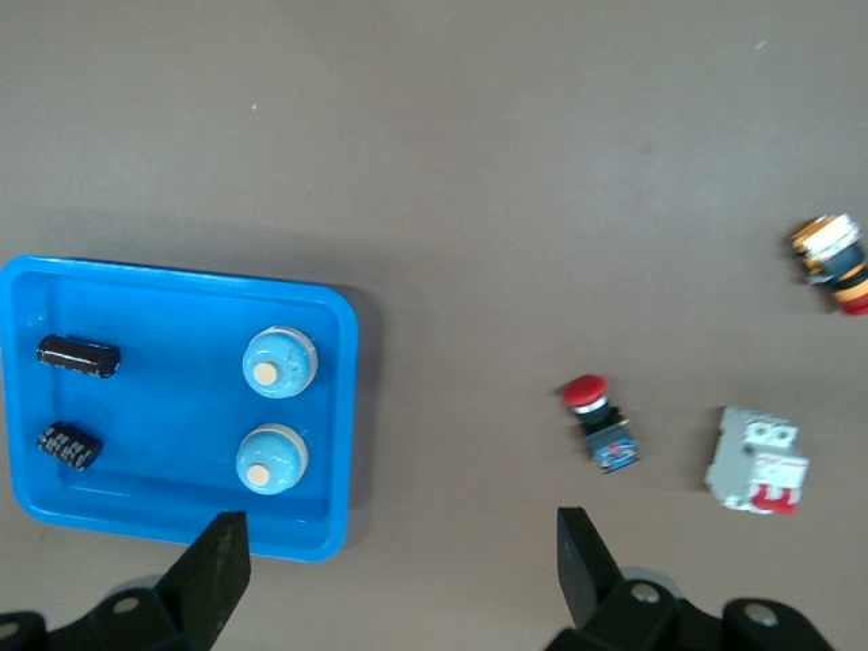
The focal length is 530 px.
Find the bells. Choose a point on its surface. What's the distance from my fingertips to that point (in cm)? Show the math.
Where the fingertips would meet: pixel (402, 518), depth: about 16.4 cm
Bells: pixel (271, 457), depth: about 46.5 cm
Forward = object depth - fingertip depth = 46.5 - 16.4 = 30.1 cm
Right of the fingertips: about -13.6 cm
Down from the fingertips: about 5.6 cm
Straight-line distance = sqrt(forward^2 + right^2 + down^2) = sqrt(30.1^2 + (-13.6)^2 + 5.6^2) = 33.5 cm
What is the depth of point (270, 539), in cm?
49.9
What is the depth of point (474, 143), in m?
0.431
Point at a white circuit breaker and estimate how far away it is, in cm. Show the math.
Location: (757, 461)
Edges: (747, 510), (771, 414)
Size in the image = sqrt((771 - 747)^2 + (510 - 414)^2) = 99 px
Physical size: about 8.1 cm
Distance from the camera = focal length * physical size / size in the image = 530 * 8.1 / 99 = 43.4 cm
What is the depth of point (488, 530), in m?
0.502
